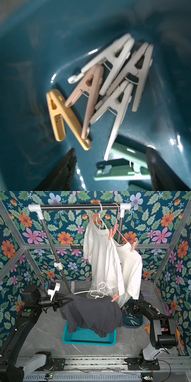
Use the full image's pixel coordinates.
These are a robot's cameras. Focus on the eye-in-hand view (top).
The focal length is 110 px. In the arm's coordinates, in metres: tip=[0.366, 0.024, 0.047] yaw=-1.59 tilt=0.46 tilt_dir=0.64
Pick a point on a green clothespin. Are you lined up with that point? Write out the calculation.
Green clothespin: pixel (123, 172)
Spot straight below the gripper: (114, 142)
Gap right in the picture ~ 0.009 m
Gap up in the picture ~ -0.035 m
Picture right, in the arm's axes = (cos(yaw), sin(yaw)) = (cos(-1.59), sin(-1.59)) = (-0.019, -1.000)
Picture up, in the arm's axes = (-sin(yaw), cos(yaw)) = (1.000, -0.019)
Move = gap right * picture right + gap up * picture up = 0.009 * (-0.019, -1.000) + (-0.035) * (1.000, -0.019) = (-0.035, -0.008) m
Target = tip + move = (0.366, 0.024) + (-0.035, -0.008) = (0.331, 0.016) m
Length of the move = sqrt((-0.035)**2 + (-0.008)**2) = 0.036 m
Lined up (within 0.02 m)? 0.036 >= 0.02, so no
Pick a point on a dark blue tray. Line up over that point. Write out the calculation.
Dark blue tray: pixel (17, 82)
Spot straight below the gripper: (114, 142)
Gap right in the picture ~ -0.091 m
Gap up in the picture ~ 0.058 m
Picture right, in the arm's axes = (cos(yaw), sin(yaw)) = (cos(-1.59), sin(-1.59)) = (-0.019, -1.000)
Picture up, in the arm's axes = (-sin(yaw), cos(yaw)) = (1.000, -0.019)
Move = gap right * picture right + gap up * picture up = -0.091 * (-0.019, -1.000) + 0.058 * (1.000, -0.019) = (0.060, 0.090) m
Target = tip + move = (0.366, 0.024) + (0.060, 0.090) = (0.426, 0.114) m
Length of the move = sqrt(0.060**2 + 0.090**2) = 0.108 m
Lined up before the move (within 0.02 m)? 0.108 >= 0.02, so no
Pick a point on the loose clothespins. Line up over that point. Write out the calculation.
Loose clothespins: pixel (121, 56)
Spot straight below the gripper: (114, 142)
Gap right in the picture ~ 0.007 m
Gap up in the picture ~ 0.082 m
Picture right, in the arm's axes = (cos(yaw), sin(yaw)) = (cos(-1.59), sin(-1.59)) = (-0.019, -1.000)
Picture up, in the arm's axes = (-sin(yaw), cos(yaw)) = (1.000, -0.019)
Move = gap right * picture right + gap up * picture up = 0.007 * (-0.019, -1.000) + 0.082 * (1.000, -0.019) = (0.082, -0.009) m
Target = tip + move = (0.366, 0.024) + (0.082, -0.009) = (0.448, 0.015) m
Length of the move = sqrt(0.082**2 + (-0.009)**2) = 0.082 m
Lined up before the move (within 0.02 m)? 0.082 >= 0.02, so no
